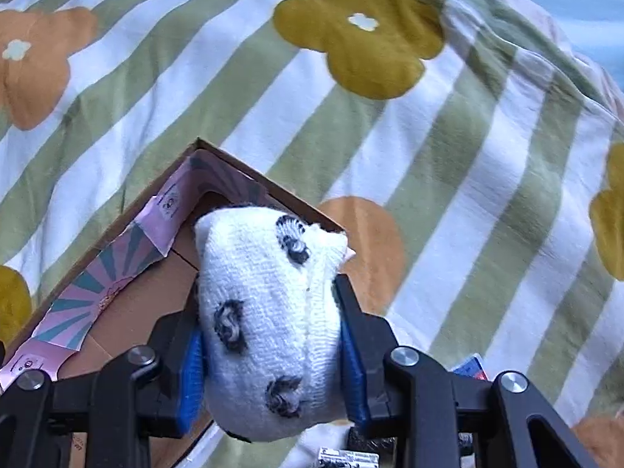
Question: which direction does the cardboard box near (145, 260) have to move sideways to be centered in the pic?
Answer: Right

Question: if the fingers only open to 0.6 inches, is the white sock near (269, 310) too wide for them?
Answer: Yes

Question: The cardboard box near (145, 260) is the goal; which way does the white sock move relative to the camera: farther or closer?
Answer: Farther

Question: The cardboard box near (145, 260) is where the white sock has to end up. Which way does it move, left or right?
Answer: Left

